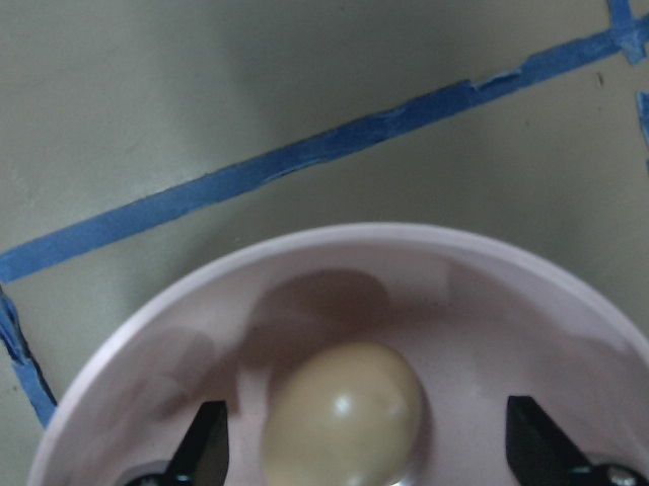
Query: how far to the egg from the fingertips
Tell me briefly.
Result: Around 0.02m, I'd say.
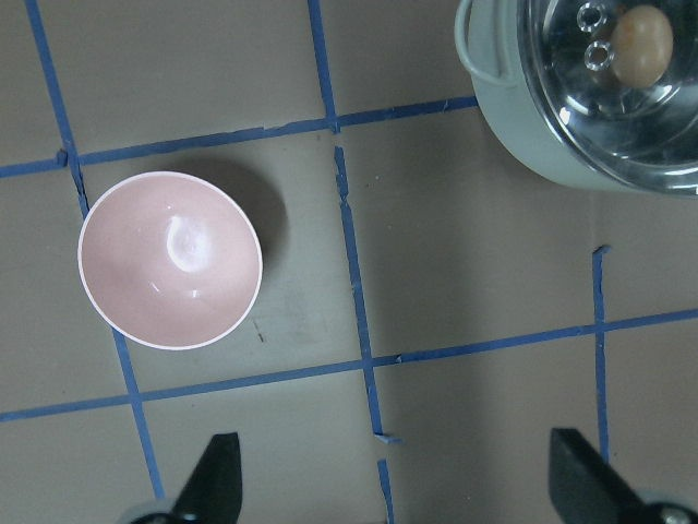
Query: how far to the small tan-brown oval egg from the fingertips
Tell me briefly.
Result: Around 0.37m, I'd say.
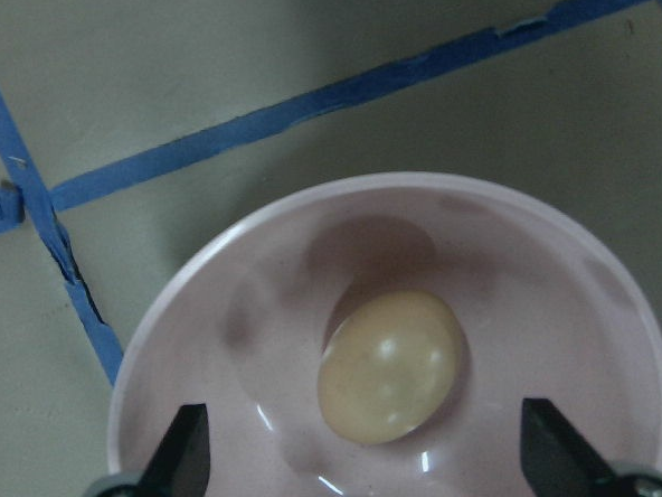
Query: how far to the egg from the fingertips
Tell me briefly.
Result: Around 0.02m, I'd say.
